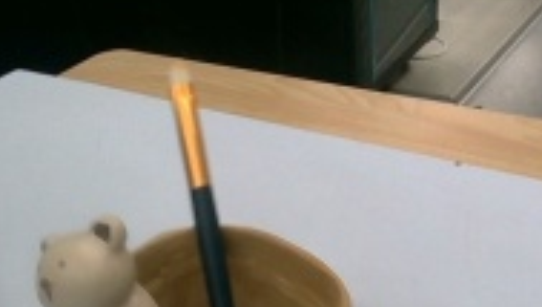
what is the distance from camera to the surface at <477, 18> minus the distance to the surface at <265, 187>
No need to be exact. My estimate is 2.0 meters.
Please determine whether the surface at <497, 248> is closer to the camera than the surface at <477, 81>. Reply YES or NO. YES
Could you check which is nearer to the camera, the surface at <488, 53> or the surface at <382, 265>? I'd say the surface at <382, 265>.
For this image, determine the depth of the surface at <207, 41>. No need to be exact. That's 1.6 meters.
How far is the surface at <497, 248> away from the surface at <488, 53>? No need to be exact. approx 2.0 meters
